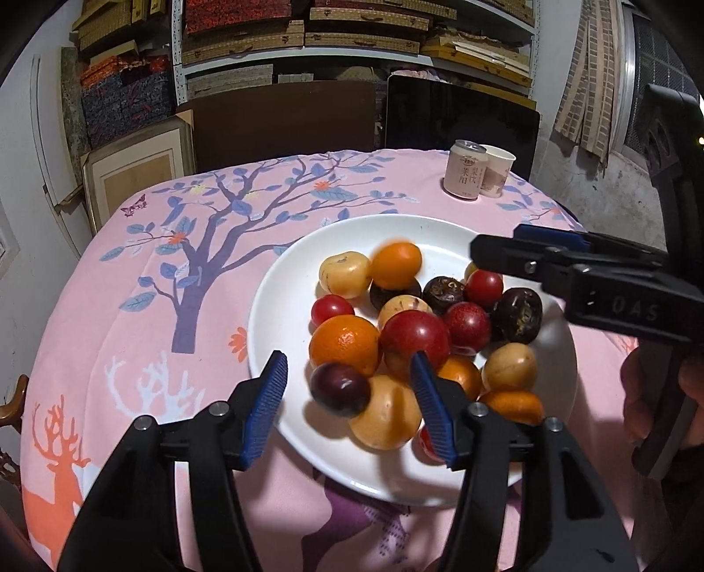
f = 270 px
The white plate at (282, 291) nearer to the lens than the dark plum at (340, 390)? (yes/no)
No
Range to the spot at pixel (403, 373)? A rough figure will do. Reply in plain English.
The camera is separated from the spot at pixel (403, 373) by 0.14 m.
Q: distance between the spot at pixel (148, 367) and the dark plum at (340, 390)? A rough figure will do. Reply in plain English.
The estimated distance from the dark plum at (340, 390) to the spot at pixel (148, 367) is 0.17 m.
